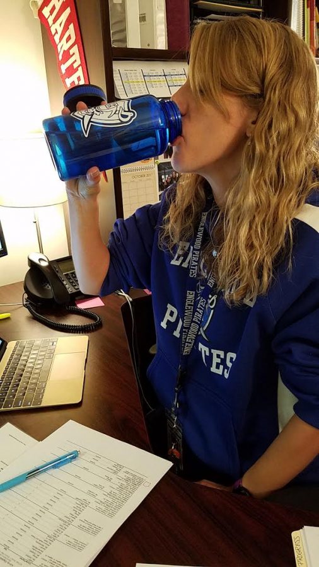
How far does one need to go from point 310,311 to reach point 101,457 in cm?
41

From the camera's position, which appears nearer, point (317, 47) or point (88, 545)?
point (88, 545)

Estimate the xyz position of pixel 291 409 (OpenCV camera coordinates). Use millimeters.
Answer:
(244, 234, 789)

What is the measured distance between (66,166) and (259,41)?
0.38 metres

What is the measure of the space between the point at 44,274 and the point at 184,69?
82 cm

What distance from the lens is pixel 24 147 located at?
122 cm

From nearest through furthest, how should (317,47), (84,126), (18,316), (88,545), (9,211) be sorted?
1. (88,545)
2. (84,126)
3. (18,316)
4. (9,211)
5. (317,47)

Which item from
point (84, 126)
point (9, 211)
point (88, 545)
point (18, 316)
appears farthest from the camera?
point (9, 211)

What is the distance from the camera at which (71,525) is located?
22.8 inches

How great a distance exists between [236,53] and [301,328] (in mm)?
460

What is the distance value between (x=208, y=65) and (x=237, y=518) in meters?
0.70

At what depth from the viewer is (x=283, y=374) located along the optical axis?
735 mm

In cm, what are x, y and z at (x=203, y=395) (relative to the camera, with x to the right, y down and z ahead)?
(9, 23, 86)

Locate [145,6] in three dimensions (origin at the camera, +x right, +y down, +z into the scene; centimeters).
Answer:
(-4, -81, 125)

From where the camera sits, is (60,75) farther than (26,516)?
Yes

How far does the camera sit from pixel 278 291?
71 centimetres

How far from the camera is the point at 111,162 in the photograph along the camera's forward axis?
30.0 inches

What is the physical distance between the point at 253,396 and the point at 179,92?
584mm

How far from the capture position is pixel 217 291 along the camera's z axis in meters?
0.81

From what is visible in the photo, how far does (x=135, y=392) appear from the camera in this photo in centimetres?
86

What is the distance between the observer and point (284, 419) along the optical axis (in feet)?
2.66

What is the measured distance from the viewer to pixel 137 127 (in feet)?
2.40

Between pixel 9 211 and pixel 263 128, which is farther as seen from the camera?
pixel 9 211
